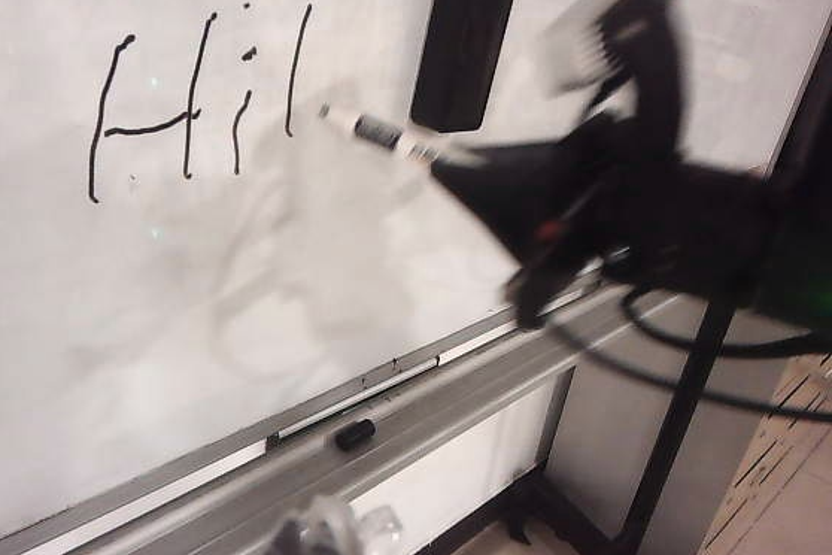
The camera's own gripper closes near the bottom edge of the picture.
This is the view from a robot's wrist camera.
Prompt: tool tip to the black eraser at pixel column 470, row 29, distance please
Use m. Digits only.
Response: 0.40

